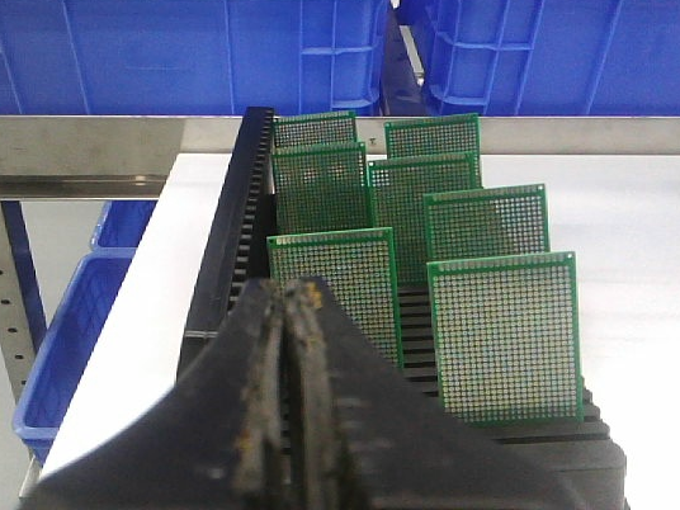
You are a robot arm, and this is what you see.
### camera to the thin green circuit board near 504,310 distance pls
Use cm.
26.9

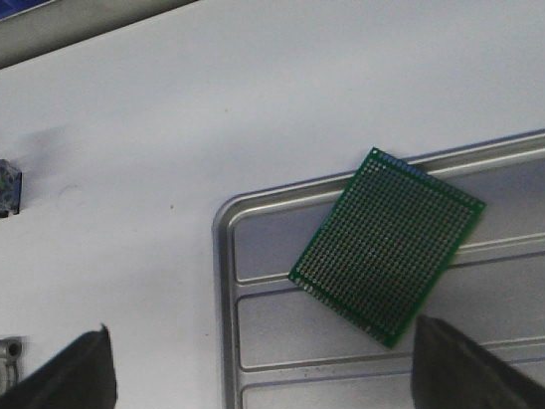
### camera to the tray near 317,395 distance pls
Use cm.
23.1

